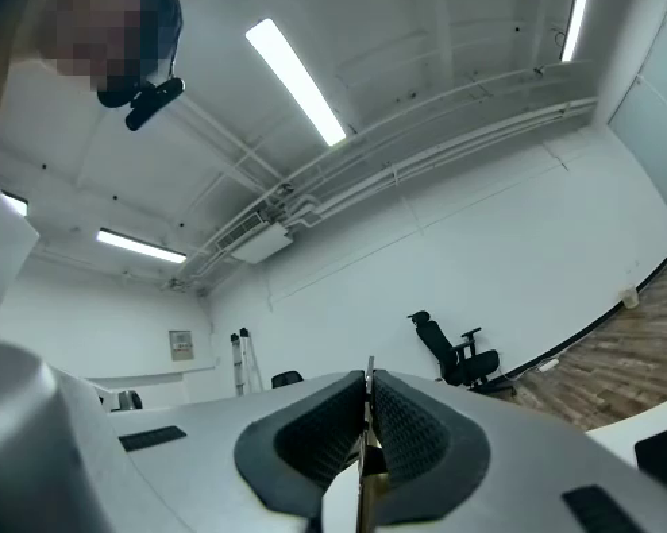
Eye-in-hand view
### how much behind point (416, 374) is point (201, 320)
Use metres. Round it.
about 1.6m

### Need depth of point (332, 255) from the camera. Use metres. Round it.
about 2.9m

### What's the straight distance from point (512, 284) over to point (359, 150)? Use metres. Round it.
about 2.5m

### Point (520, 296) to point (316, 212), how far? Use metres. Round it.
about 2.6m

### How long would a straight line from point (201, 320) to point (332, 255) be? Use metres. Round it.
about 2.9m

